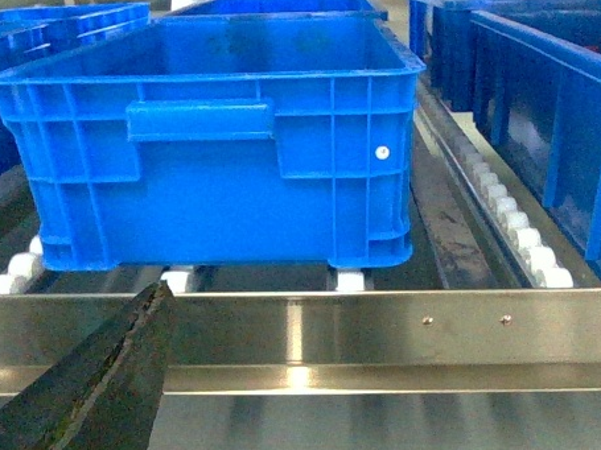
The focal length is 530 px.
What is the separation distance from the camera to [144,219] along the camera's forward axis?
0.417m

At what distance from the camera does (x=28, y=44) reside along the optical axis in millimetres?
730

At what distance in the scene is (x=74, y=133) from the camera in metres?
0.391

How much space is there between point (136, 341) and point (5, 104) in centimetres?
37.3

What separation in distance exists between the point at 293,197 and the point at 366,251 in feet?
0.233

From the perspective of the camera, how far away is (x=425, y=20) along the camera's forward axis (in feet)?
3.145

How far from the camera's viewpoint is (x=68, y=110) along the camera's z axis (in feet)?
1.261

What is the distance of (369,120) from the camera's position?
0.369 meters

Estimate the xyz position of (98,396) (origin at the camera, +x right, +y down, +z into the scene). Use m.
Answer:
(-0.028, 0.024, 0.075)

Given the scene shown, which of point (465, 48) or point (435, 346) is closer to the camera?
point (435, 346)

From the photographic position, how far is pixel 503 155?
68.3 cm

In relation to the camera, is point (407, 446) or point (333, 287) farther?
point (407, 446)

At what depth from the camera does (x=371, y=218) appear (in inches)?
15.94

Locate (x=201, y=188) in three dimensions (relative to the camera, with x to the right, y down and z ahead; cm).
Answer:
(-7.4, -2.8, 40.0)

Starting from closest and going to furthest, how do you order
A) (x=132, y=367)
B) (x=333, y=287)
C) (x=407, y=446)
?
(x=132, y=367)
(x=333, y=287)
(x=407, y=446)

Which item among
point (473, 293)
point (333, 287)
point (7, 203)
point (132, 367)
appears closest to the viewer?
point (132, 367)

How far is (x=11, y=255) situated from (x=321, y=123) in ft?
1.245

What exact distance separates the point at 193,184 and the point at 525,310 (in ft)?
0.847

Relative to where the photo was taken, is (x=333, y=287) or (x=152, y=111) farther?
(x=333, y=287)

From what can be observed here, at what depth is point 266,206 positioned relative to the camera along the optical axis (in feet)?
1.325

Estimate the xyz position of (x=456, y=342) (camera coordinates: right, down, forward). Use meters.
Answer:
(0.112, 0.085, 0.378)

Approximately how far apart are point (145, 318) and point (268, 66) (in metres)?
0.740

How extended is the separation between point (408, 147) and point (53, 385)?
34.6 cm
